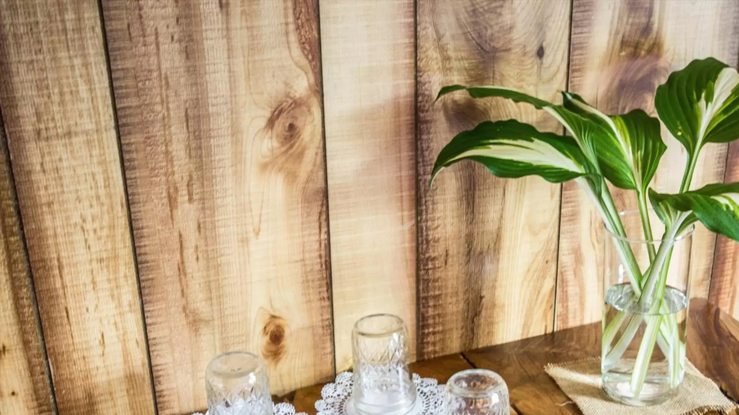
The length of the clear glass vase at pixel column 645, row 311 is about 0.19 m.
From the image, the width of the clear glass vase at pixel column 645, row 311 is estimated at 0.08 m.
